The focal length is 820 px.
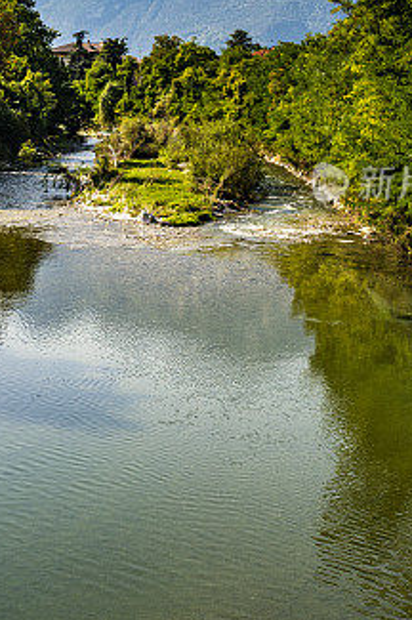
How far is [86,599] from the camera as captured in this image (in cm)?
1153

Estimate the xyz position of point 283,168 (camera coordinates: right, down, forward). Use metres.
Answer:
(6.87, -12.83, 73.65)

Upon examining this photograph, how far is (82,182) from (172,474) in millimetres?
42890

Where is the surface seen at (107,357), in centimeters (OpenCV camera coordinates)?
(-261, 119, 2174)

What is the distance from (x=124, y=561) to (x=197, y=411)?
635 cm

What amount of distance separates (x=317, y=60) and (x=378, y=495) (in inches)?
1915

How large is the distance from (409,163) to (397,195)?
166 cm

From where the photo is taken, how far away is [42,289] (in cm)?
2862

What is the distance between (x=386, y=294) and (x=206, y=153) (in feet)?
74.2

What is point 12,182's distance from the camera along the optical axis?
192ft

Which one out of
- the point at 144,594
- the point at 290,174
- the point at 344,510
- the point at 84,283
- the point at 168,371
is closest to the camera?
the point at 144,594

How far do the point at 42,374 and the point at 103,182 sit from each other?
36359mm

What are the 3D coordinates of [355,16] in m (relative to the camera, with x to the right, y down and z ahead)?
(8.20, -16.10, 44.04)

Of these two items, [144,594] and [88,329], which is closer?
[144,594]

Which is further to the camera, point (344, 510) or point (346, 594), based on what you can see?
point (344, 510)

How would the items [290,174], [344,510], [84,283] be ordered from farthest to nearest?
1. [290,174]
2. [84,283]
3. [344,510]

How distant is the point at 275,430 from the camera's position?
18097 millimetres

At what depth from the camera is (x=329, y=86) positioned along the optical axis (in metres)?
53.0

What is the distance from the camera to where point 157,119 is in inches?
2879

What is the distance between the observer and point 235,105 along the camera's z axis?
74.1 m

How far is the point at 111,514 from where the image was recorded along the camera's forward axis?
45.2 feet

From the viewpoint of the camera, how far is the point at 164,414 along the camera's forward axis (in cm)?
1819

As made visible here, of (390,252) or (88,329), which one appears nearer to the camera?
(88,329)
